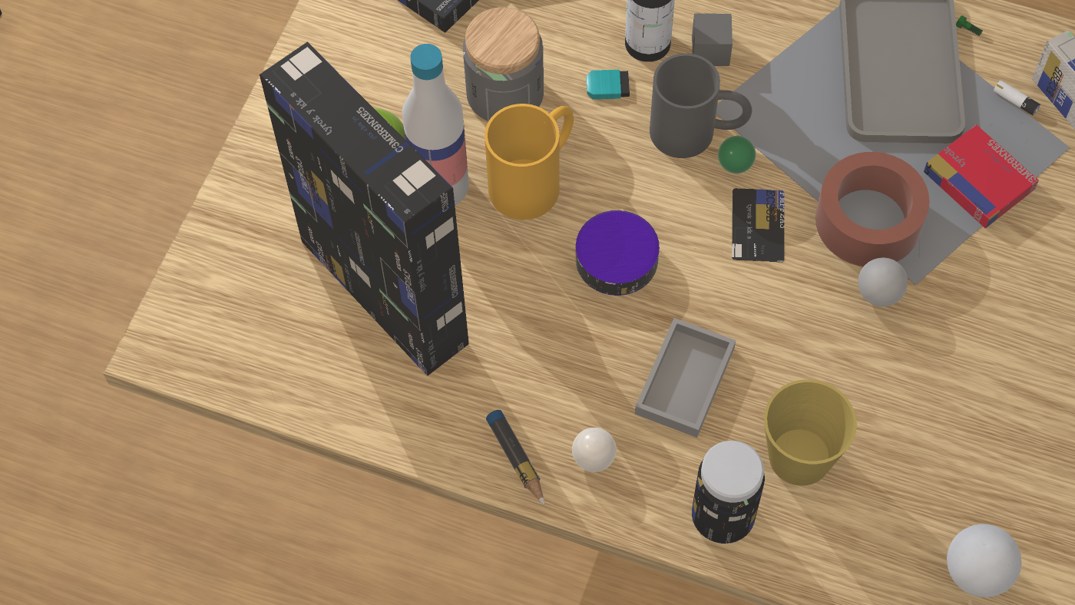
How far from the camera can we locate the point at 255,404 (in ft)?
5.977

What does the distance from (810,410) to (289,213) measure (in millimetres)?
579

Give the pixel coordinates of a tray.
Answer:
(685,377)

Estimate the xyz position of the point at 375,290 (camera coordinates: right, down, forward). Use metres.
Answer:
(-0.158, -0.012, 1.788)

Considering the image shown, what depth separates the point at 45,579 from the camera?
241.8 centimetres

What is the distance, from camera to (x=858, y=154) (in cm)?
189.1

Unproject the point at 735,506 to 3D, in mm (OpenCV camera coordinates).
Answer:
(179, 184, 1660)

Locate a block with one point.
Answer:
(712,38)

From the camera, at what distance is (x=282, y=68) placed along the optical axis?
1.642 meters

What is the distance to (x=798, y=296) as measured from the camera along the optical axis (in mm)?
1870

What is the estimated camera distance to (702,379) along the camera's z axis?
1.825 metres

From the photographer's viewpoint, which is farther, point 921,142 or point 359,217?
point 921,142

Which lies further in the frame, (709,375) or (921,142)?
(921,142)

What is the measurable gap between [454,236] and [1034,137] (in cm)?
68.6

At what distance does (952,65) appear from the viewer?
6.549 feet

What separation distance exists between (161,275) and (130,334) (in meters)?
0.073

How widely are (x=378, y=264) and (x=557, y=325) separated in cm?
22.8

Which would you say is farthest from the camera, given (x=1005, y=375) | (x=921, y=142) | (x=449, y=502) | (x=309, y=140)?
(x=449, y=502)

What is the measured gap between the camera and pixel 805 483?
1.765m
